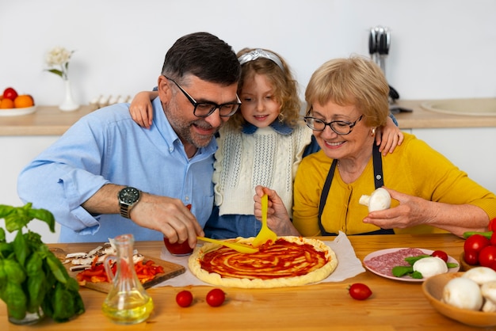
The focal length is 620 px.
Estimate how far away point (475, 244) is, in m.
1.654
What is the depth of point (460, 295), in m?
1.341
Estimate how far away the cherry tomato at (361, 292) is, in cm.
152.6
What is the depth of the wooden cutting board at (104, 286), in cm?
171.3
